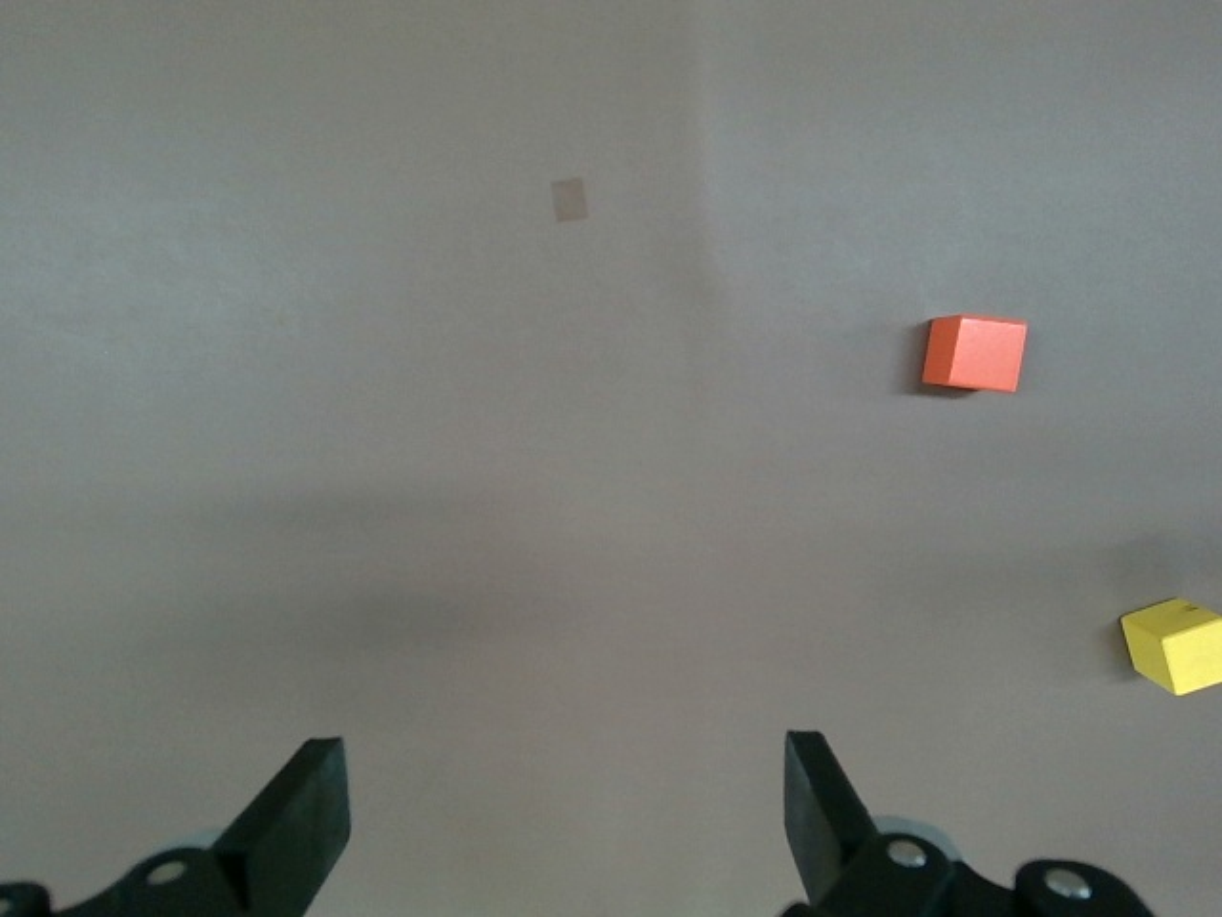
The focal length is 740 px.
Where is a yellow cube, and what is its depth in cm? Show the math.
Pixel: (1173, 639)
Edges: (1165, 600), (1191, 690)
Apparent size = √((1191 − 1165)² + (690 − 600)²) = 94 px
Real size ≈ 6.8 cm
Depth = focal length × real size ÷ apparent size = 740 × 6.8 ÷ 94 = 53.5 cm
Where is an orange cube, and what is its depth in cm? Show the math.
Pixel: (974, 352)
Edges: (970, 389), (979, 315)
Apparent size = √((979 − 970)² + (389 − 315)²) = 75 px
Real size ≈ 5.1 cm
Depth = focal length × real size ÷ apparent size = 740 × 5.1 ÷ 75 = 50.3 cm
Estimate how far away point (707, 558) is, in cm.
58.4
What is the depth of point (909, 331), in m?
0.56
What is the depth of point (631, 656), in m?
0.60
